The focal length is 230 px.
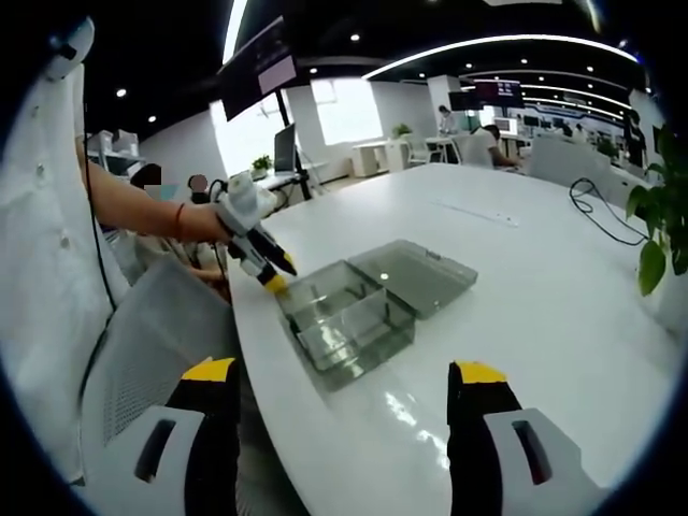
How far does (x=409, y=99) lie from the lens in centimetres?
499.0

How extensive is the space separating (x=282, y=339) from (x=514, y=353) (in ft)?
0.947

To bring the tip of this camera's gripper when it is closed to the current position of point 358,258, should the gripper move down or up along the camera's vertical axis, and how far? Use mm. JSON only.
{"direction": "up", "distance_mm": 68}

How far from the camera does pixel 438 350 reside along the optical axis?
0.220 metres

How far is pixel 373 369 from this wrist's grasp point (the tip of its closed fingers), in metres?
0.113

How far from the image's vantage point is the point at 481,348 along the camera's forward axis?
0.669ft

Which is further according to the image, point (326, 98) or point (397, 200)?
point (326, 98)

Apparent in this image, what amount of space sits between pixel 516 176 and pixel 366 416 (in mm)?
1066

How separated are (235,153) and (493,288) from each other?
17.063ft

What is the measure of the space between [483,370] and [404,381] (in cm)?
10.5

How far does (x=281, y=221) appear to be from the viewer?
744mm

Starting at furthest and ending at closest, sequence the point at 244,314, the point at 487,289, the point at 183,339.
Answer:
the point at 244,314 → the point at 487,289 → the point at 183,339

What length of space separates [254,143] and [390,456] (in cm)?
528.3

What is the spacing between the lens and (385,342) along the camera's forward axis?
0.676 ft

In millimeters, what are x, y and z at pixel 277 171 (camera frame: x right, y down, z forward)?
(-348, -476, 1081)

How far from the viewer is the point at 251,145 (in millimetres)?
4164

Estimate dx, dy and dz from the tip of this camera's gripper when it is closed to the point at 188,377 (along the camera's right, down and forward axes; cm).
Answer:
(-10.3, 1.1, -2.0)

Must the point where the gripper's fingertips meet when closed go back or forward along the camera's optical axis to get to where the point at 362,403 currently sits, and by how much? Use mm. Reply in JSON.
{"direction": "forward", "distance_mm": 64}

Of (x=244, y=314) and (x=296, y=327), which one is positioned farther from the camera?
(x=244, y=314)

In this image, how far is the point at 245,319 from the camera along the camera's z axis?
0.337m

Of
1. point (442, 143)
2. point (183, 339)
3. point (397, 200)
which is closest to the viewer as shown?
point (183, 339)

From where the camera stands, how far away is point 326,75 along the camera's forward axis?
407.0cm

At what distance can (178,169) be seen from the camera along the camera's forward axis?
3.668m

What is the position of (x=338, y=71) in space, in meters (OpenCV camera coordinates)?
(-0.163, -4.681, 4.103)

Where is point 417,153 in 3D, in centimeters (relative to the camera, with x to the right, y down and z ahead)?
(119.3, -179.8, 328.6)

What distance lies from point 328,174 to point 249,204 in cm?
515.8

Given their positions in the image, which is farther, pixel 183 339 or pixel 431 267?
pixel 431 267
